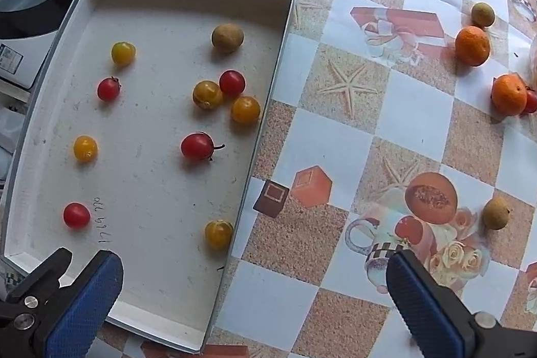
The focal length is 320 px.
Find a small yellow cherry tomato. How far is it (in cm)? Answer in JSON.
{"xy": [219, 233], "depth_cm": 22.2}
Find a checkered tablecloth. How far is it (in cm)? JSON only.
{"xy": [384, 101], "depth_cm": 24.1}
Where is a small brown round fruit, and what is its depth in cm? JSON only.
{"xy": [495, 214], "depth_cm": 20.3}
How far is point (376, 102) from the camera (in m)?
0.242
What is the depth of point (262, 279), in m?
0.233
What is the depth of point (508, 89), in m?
0.205
